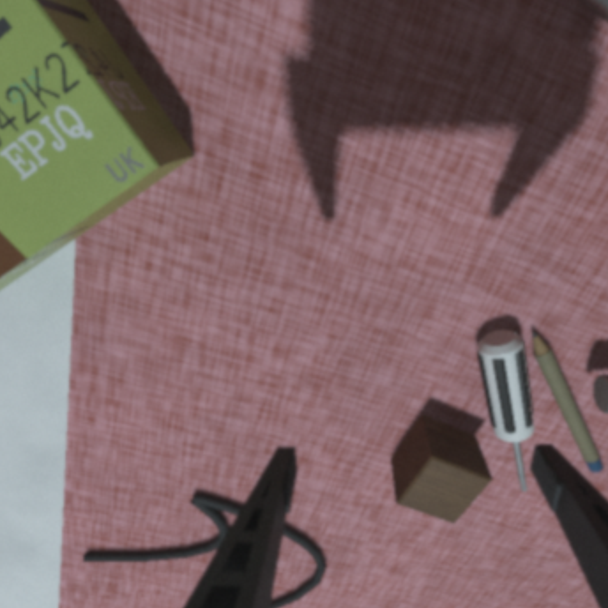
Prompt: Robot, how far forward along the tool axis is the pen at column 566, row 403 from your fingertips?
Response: 108mm.

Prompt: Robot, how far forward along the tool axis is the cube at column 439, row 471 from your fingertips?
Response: 79mm.

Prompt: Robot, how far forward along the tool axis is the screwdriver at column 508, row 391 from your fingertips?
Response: 93mm.

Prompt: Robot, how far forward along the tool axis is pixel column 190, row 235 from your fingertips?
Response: 109mm.

